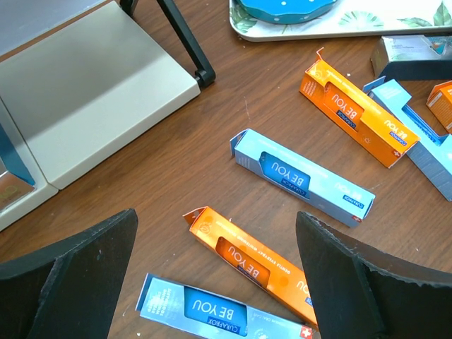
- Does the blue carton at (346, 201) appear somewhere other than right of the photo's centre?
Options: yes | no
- no
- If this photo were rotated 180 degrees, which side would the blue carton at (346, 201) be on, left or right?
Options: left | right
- left
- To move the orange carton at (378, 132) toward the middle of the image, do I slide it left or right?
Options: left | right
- left
